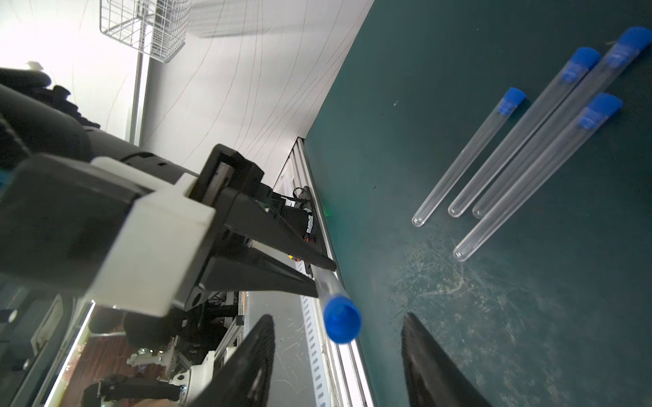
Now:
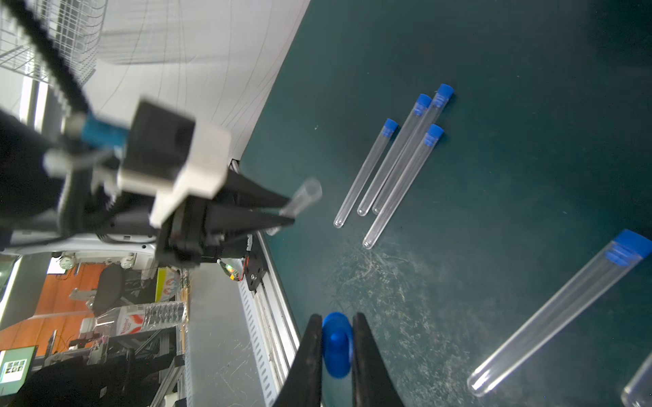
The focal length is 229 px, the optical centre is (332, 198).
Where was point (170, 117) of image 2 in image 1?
moved
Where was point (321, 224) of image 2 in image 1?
[395, 218]
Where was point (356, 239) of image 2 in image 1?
[442, 245]
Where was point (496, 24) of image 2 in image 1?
out of view
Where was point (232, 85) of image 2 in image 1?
[305, 57]
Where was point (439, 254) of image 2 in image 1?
[590, 295]
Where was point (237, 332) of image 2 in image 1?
[291, 312]
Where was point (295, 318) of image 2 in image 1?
hidden
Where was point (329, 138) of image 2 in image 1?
[414, 116]
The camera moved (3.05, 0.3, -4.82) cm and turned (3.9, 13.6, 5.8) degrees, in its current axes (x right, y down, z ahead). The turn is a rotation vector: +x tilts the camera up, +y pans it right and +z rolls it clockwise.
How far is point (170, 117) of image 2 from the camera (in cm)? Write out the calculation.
Same point in image 1: it moved, so can't triangulate
Depth: about 12.8 cm
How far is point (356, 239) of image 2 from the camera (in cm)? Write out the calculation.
Same point in image 1: (442, 245)
Lens distortion: small
Corrected for the turn = (442, 245) rotated by (-3.9, -13.6, -5.8) degrees = (387, 249)
Disparity in x = 387 - 356 = 31 px
Pixels from centre = 387 - 332 = 55 px
Depth = (focal length * move right - pixels from centre * move ahead) / disparity = (229 * 3.05 - 55 * (-4.82)) / 31 = (698.45 - (-265.1)) / 31 = 963.55 / 31 = 31.1 cm
